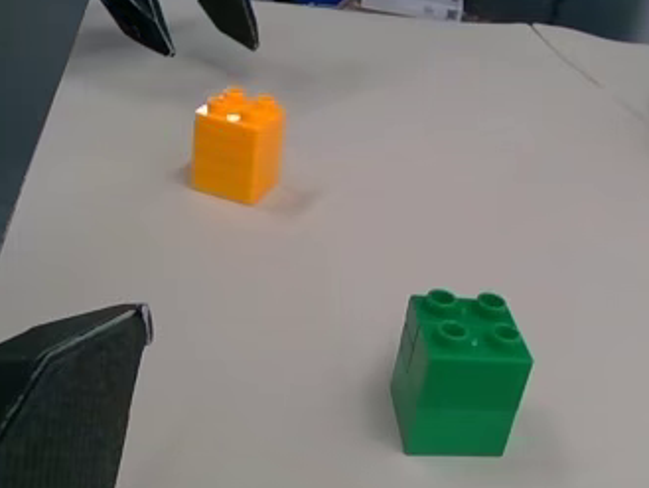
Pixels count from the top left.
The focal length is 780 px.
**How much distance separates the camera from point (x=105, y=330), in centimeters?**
8.8 centimeters

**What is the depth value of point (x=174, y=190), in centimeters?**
35.9 centimeters

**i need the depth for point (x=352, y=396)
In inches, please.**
9.7 inches

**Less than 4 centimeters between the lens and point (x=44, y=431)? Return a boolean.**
false

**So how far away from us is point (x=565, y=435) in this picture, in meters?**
0.241 meters

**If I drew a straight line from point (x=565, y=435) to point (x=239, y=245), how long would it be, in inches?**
5.9 inches

